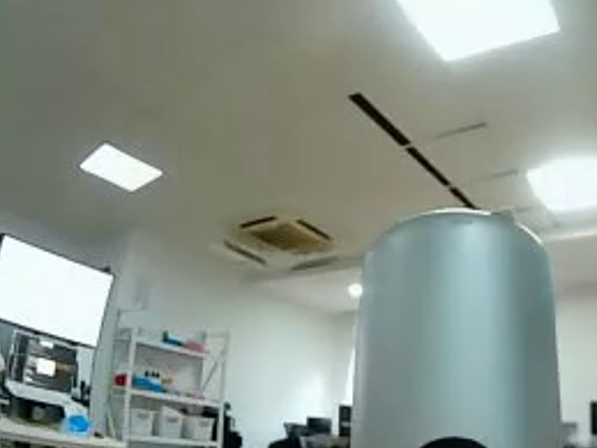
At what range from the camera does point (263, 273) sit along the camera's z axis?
18.424 ft

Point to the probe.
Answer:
[455,368]

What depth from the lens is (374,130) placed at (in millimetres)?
2959

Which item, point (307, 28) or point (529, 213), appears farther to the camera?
point (529, 213)

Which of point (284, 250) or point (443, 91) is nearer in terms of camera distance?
point (443, 91)

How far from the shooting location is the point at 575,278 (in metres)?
4.32

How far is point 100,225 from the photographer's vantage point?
4992 mm

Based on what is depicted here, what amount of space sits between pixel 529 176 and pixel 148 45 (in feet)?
8.40

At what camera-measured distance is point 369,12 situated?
6.947 ft

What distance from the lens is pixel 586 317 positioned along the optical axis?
4196 mm

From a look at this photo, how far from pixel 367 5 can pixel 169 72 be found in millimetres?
1235

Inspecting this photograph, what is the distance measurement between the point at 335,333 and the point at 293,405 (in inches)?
44.35

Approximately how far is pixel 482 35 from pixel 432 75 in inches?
17.59

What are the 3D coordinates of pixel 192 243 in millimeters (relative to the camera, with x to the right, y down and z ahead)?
(-1143, 186, 5128)

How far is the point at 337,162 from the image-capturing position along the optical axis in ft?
11.04

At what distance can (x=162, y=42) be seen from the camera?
2489mm

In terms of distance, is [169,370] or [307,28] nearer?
[307,28]

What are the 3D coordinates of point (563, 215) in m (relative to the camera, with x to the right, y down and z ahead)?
(2.080, -0.090, 3.458)
